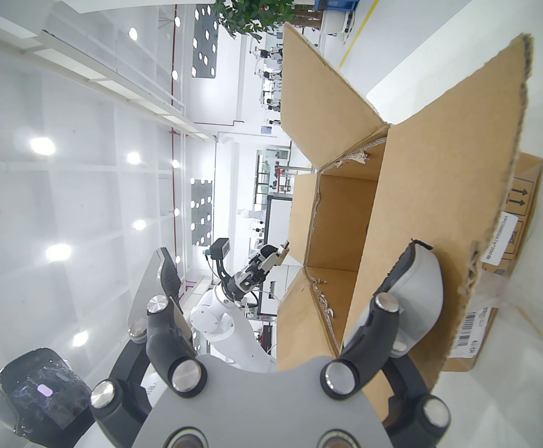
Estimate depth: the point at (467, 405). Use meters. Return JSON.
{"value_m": 0.216}
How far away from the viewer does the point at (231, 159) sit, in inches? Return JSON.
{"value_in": 222.8}
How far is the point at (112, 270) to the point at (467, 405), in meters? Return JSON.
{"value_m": 5.151}
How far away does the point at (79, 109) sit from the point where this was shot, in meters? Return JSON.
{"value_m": 3.143}
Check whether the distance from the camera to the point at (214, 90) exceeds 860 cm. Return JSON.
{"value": false}
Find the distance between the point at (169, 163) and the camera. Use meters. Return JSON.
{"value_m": 5.332}
